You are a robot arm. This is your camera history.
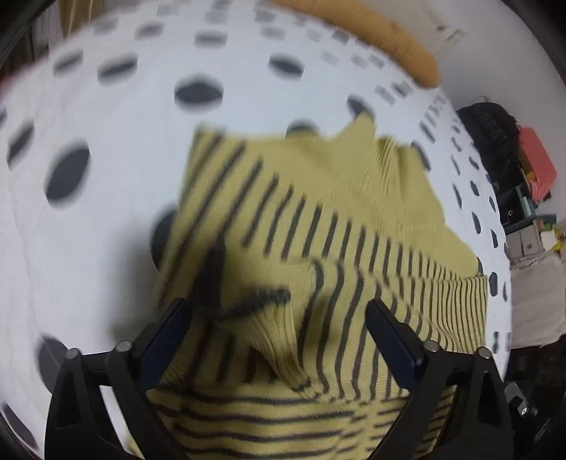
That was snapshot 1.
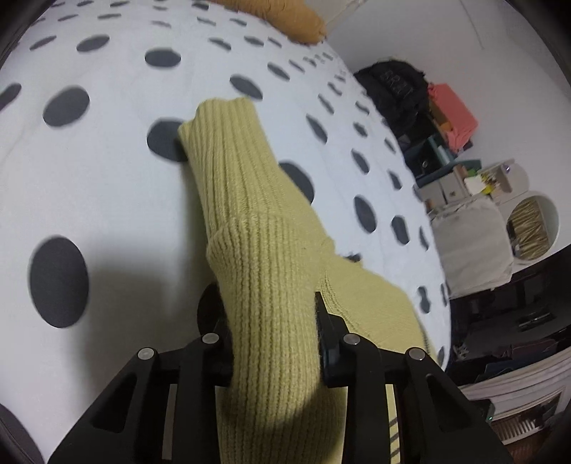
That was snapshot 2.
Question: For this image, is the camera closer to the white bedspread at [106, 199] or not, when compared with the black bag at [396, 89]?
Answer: Yep

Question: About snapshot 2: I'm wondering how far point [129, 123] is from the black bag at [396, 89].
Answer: Estimated: 158.6 centimeters.

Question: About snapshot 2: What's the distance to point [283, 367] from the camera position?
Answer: The camera is 6.8 centimeters from point [283, 367].

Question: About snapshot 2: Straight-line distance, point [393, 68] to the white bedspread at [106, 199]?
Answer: Looks like 178.2 centimeters.

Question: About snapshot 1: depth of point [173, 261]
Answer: I'd say 14.3 centimeters.

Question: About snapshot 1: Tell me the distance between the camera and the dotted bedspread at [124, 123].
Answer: Looks like 16.1 centimeters.

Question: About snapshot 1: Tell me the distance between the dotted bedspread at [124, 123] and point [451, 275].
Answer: 46.6 centimeters

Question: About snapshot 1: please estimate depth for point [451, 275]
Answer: 25.0 centimeters or so.

